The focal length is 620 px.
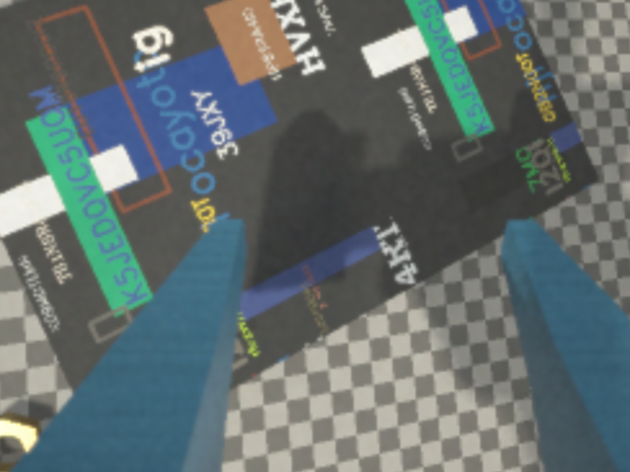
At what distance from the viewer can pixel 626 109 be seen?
292 millimetres

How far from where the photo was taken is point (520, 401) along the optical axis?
0.914ft

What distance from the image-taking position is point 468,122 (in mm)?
238

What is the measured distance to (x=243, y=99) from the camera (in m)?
0.216

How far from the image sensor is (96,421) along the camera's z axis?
10.5 cm

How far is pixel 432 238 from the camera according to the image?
23.5cm

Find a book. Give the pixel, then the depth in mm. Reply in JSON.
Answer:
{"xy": [264, 114], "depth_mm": 218}

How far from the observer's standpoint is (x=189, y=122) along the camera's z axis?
21.2 cm

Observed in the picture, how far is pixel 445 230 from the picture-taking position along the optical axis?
0.777 ft
